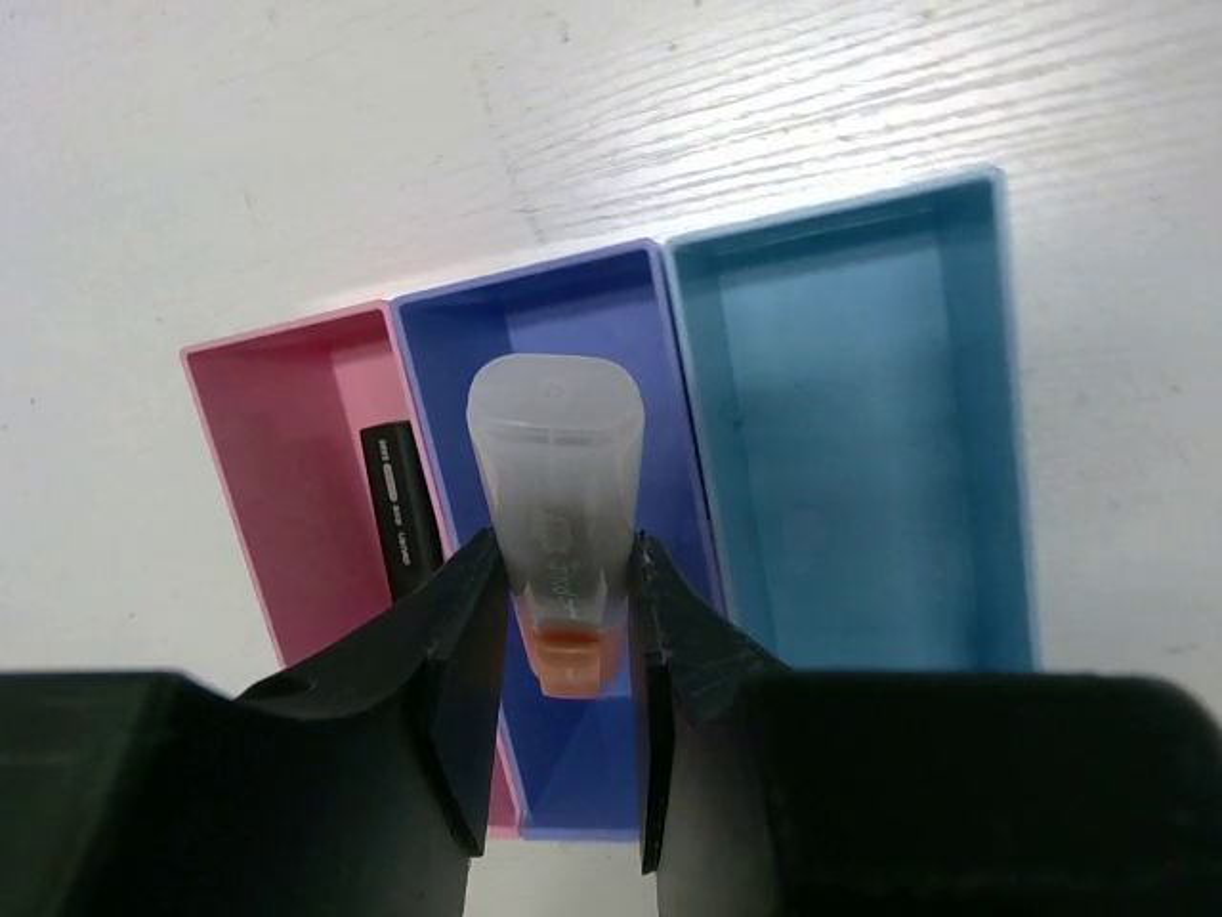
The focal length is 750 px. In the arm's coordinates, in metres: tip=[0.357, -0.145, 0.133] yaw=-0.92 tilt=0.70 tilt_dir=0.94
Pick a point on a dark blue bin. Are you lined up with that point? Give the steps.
Dark blue bin: pixel (611, 747)
Spot straight below the gripper: (569, 550)
Offset right in the picture ≈ -0.013 m, after correcting for the viewing angle (in raw pixels, the point is right of the landing spot)
Offset up in the picture ≈ -0.102 m
Picture right, in the arm's axes = (cos(yaw), sin(yaw)) = (cos(-0.92), sin(-0.92)) = (0.606, -0.796)
Picture up, in the arm's axes = (-sin(yaw), cos(yaw)) = (0.796, 0.606)
Move = offset right * picture right + offset up * picture up = -0.013 * (0.606, -0.796) + (-0.102) * (0.796, 0.606) = (-0.089, -0.051) m
New position = tip + move = (0.357, -0.145) + (-0.089, -0.051) = (0.268, -0.196) m
Distance to move = sqrt((-0.089)^2 + (-0.051)^2) = 0.103 m
Lined up (within 0.02 m)? 0.103 >= 0.02, so no
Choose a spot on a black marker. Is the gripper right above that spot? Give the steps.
Black marker: pixel (396, 509)
Spot straight below the gripper: (569, 550)
Offset right in the picture ≈ -0.099 m
Offset up in the picture ≈ -0.026 m, after correcting for the viewing angle (in raw pixels, the point is above the landing spot)
Picture right, in the arm's axes = (cos(yaw), sin(yaw)) = (cos(-0.92), sin(-0.92)) = (0.606, -0.796)
Picture up, in the arm's axes = (-sin(yaw), cos(yaw)) = (0.796, 0.606)
Move = offset right * picture right + offset up * picture up = -0.099 * (0.606, -0.796) + (-0.026) * (0.796, 0.606) = (-0.081, 0.063) m
New position = tip + move = (0.357, -0.145) + (-0.081, 0.063) = (0.276, -0.082) m
Distance to move = sqrt((-0.081)^2 + 0.063^2) = 0.103 m
Lined up (within 0.02 m)? 0.103 >= 0.02, so no
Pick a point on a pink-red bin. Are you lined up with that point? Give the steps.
Pink-red bin: pixel (289, 497)
Spot straight below the gripper: (569, 550)
Offset right in the picture ≈ -0.123 m
Offset up in the picture ≈ -0.017 m, after correcting for the viewing angle (in raw pixels, the point is above the landing spot)
Picture right, in the arm's axes = (cos(yaw), sin(yaw)) = (cos(-0.92), sin(-0.92)) = (0.606, -0.796)
Picture up, in the arm's axes = (-sin(yaw), cos(yaw)) = (0.796, 0.606)
Move = offset right * picture right + offset up * picture up = -0.123 * (0.606, -0.796) + (-0.017) * (0.796, 0.606) = (-0.088, 0.088) m
New position = tip + move = (0.357, -0.145) + (-0.088, 0.088) = (0.269, -0.057) m
Distance to move = sqrt((-0.088)^2 + 0.088^2) = 0.124 m
Lined up (within 0.02 m)? 0.124 >= 0.02, so no
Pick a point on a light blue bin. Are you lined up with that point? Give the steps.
Light blue bin: pixel (858, 442)
Spot straight below the gripper: (569, 550)
Offset right in the picture ≈ 0.064 m
Offset up in the picture ≈ 0.004 m
Picture right, in the arm's axes = (cos(yaw), sin(yaw)) = (cos(-0.92), sin(-0.92)) = (0.606, -0.796)
Picture up, in the arm's axes = (-sin(yaw), cos(yaw)) = (0.796, 0.606)
Move = offset right * picture right + offset up * picture up = 0.064 * (0.606, -0.796) + 0.004 * (0.796, 0.606) = (0.042, -0.049) m
New position = tip + move = (0.357, -0.145) + (0.042, -0.049) = (0.399, -0.194) m
Distance to move = sqrt(0.042^2 + (-0.049)^2) = 0.065 m
Lined up (within 0.02 m)? 0.065 >= 0.02, so no
